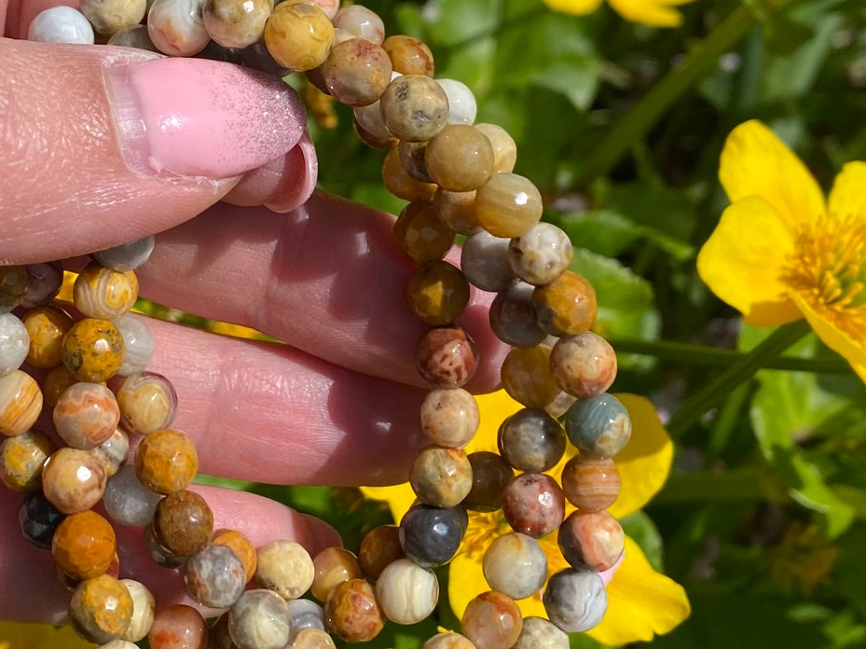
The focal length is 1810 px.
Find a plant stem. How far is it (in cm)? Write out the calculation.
Pixel: (735, 376)
Opposite edges: (668, 431), (804, 320)
Span in pixels = √((804 - 668)² + (431 - 320)²) = 176 px
Real span ≈ 1.9 cm
Distance from the camera = focal length × real span / span in pixels = 1810 × 1.9 / 176 = 19.5 cm
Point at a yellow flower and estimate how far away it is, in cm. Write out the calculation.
Pixel: (635, 573)
Opposite edges: (360, 490), (686, 592)
Span in pixels = √((686 - 360)² + (592 - 490)²) = 342 px
Real span ≈ 3.6 cm
Distance from the camera = focal length × real span / span in pixels = 1810 × 3.6 / 342 = 19.1 cm
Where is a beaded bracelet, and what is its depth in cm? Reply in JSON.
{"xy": [442, 473], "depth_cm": 17.7}
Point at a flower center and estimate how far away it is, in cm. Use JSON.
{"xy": [855, 280], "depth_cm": 19.8}
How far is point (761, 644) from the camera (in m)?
0.223
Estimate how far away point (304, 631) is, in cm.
17.4
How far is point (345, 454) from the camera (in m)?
0.195
